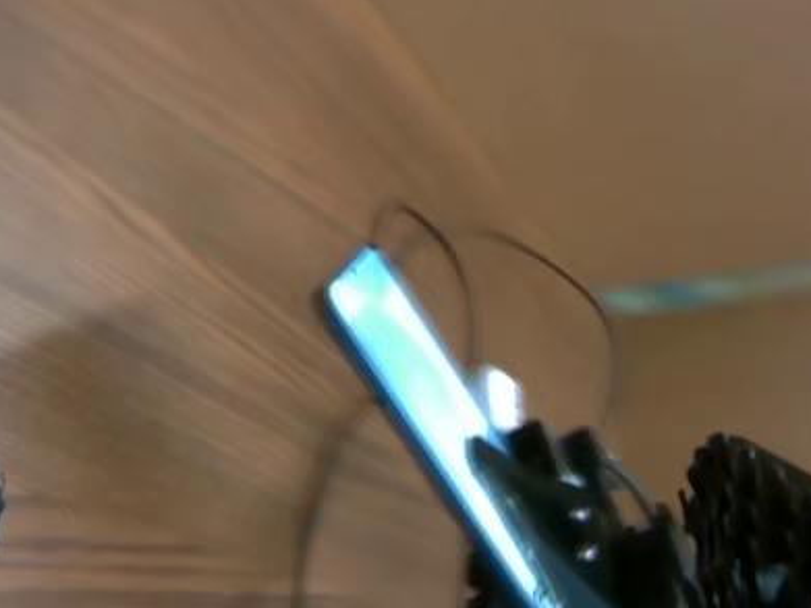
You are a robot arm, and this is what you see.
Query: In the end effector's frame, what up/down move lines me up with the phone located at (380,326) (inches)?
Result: down 2.8
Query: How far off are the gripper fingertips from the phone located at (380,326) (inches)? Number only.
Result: 6.4
